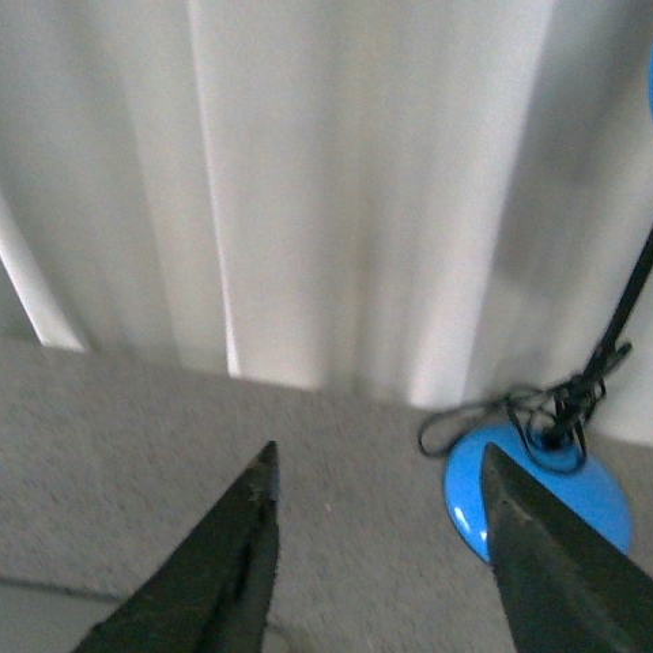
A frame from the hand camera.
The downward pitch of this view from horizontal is 40 degrees.
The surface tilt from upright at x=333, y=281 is 2 degrees.
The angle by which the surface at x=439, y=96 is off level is 82 degrees.
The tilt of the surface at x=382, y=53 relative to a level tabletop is 84 degrees.
